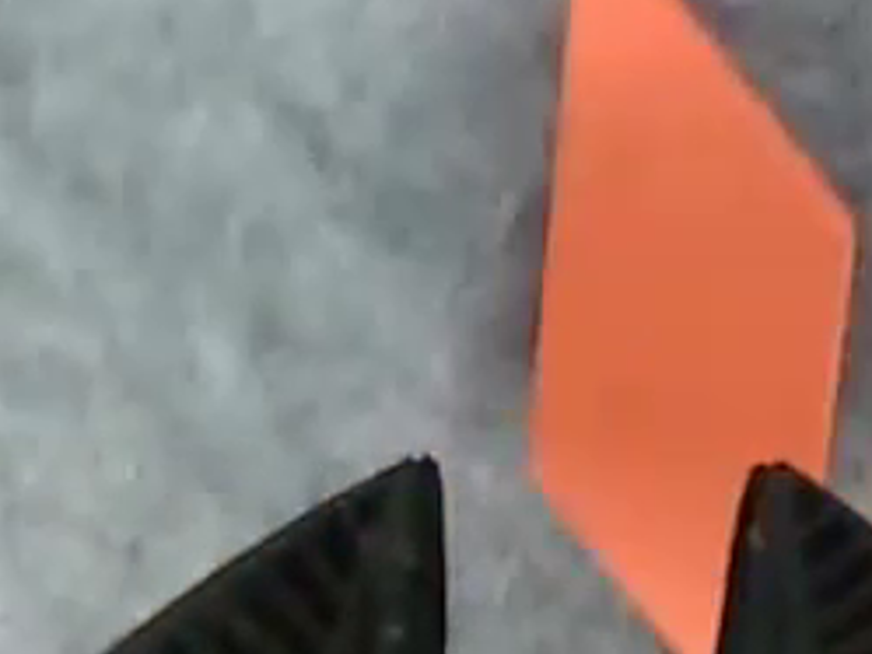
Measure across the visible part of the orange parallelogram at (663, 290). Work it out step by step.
Real span ≈ 2.7 cm
Edge pixels: (539, 279), (849, 308)
Apparent span = sqrt((849 - 539)^2 + (308 - 279)^2) = 311 px
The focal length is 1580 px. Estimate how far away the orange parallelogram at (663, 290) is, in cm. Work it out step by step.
Depth = focal length * real span / apparent span = 1580 * 2.7 / 311 = 13.7 cm
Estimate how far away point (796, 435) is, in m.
0.137
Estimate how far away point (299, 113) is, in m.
0.135
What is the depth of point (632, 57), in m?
0.132
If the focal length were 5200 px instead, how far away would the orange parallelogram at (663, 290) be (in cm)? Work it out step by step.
Depth = focal length * real span / apparent span = 5200 * 2.7 / 311 = 45.1 cm
